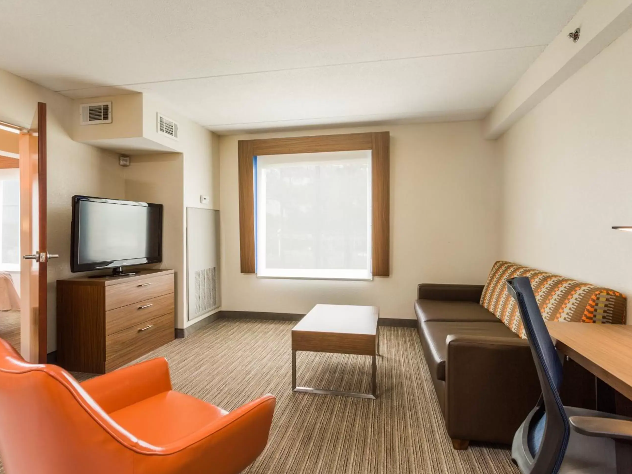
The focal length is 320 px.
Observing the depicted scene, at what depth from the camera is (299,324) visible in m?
2.55

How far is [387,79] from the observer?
8.93ft

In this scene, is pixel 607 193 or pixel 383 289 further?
pixel 383 289

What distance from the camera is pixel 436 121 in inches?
149

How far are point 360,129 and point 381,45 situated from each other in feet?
5.80

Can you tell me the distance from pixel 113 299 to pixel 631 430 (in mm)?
3225

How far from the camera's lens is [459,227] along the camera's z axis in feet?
12.5

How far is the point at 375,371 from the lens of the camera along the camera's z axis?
2261 millimetres

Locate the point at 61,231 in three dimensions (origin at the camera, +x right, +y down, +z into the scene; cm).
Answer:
(-234, -5, 294)

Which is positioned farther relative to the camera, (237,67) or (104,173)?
(104,173)

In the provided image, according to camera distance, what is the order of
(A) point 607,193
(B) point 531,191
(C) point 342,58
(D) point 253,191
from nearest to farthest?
(A) point 607,193 < (C) point 342,58 < (B) point 531,191 < (D) point 253,191

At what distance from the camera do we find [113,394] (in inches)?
54.9

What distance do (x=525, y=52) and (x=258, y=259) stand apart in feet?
11.5

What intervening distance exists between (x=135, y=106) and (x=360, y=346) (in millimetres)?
2983

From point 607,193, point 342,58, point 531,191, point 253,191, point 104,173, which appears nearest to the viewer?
point 607,193

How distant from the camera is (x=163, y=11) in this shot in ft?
6.16

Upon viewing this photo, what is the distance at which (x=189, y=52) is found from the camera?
7.62ft

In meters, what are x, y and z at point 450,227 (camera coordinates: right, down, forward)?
(1.65, -0.12, 3.82)

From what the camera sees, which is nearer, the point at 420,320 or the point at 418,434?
the point at 418,434

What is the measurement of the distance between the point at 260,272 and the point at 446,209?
2546 millimetres

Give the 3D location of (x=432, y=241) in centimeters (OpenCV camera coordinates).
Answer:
(144, 6, 386)

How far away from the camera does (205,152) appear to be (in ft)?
13.4

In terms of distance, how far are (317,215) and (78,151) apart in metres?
2.65
